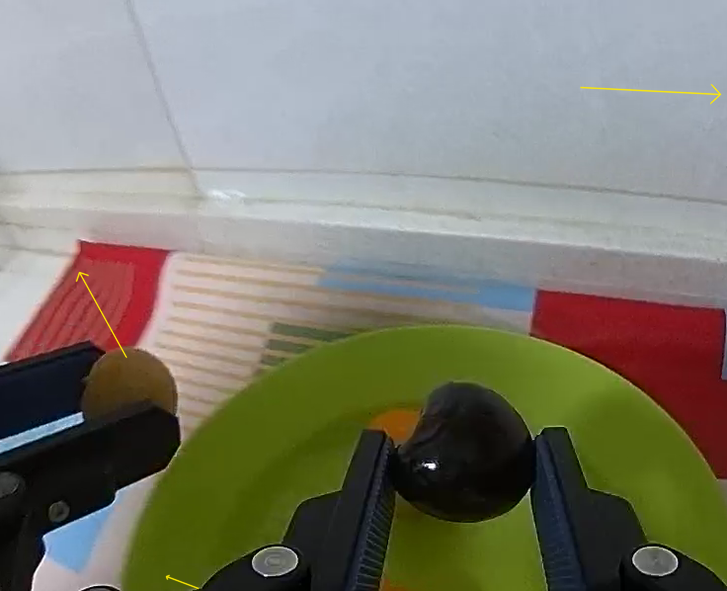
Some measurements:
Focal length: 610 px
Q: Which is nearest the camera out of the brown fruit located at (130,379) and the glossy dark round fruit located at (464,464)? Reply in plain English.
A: The glossy dark round fruit, by the look of it.
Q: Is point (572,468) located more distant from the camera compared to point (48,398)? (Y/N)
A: N
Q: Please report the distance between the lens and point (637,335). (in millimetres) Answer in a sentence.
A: It's about 238 millimetres away.
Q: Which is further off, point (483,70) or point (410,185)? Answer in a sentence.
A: Point (410,185) is further.
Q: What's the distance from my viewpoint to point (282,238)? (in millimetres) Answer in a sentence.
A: It's roughly 308 millimetres from the lens.
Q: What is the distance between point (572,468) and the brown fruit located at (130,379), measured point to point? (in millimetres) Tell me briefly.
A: Around 109 millimetres, point to point.
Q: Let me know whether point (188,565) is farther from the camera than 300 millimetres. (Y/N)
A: N
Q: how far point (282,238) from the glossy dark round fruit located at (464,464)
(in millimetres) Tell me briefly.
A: Around 217 millimetres.
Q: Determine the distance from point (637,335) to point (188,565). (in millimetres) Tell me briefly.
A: ~204 millimetres
